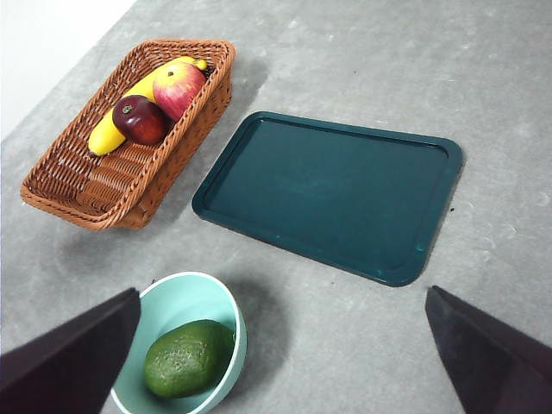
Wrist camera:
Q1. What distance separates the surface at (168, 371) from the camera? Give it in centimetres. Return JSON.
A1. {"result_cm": 31.5}

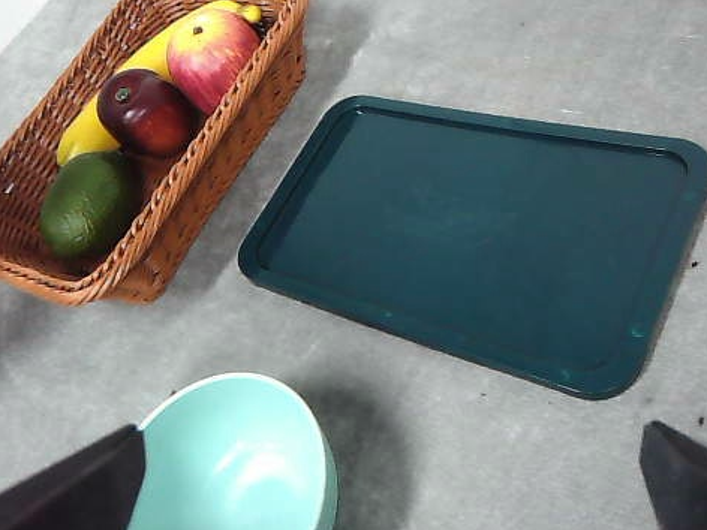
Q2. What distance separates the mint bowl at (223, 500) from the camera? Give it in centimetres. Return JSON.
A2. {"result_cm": 36.9}

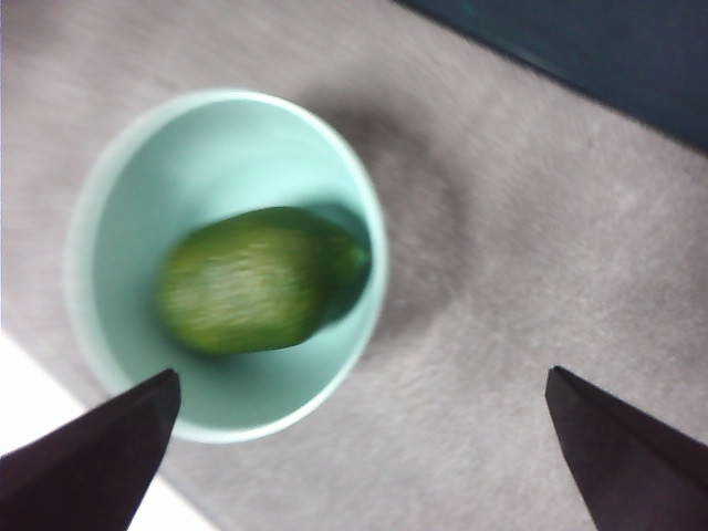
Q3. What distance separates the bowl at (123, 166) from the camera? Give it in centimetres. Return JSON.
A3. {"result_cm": 18.2}

